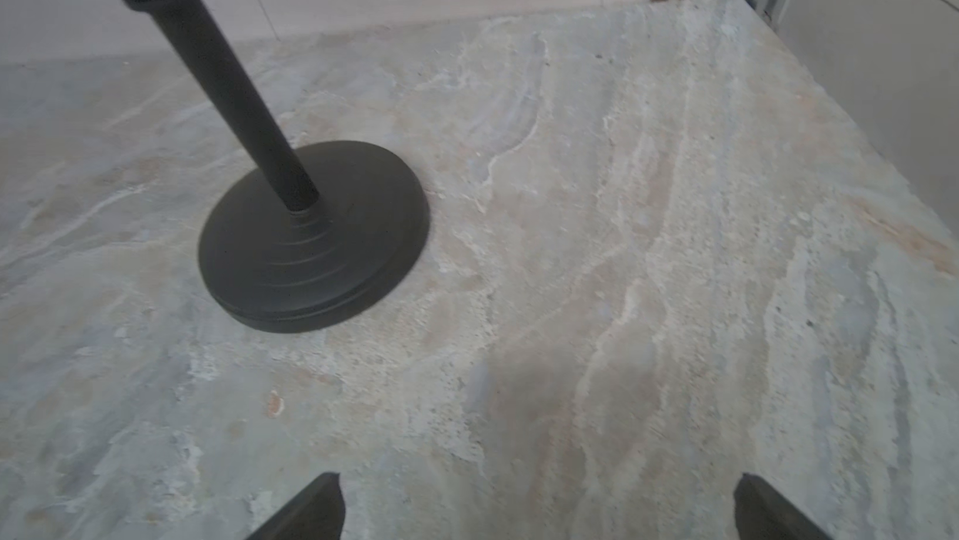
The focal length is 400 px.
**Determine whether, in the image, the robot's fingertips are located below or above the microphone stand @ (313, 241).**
Below

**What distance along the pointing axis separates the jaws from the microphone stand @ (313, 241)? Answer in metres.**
0.123 metres

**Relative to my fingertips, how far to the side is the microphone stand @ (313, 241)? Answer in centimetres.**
Left by 11.5 centimetres

